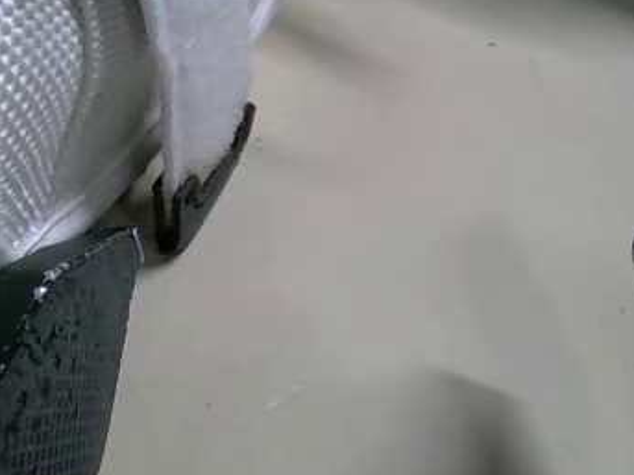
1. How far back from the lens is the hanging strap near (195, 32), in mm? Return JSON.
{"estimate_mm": 90}
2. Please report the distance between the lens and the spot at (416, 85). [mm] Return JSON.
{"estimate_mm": 152}
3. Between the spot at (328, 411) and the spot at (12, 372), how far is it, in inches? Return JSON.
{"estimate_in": 1.8}
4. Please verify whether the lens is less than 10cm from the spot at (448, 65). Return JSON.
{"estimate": false}
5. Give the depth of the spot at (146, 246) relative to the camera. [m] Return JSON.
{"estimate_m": 0.106}
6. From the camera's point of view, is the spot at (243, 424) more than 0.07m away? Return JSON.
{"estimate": true}
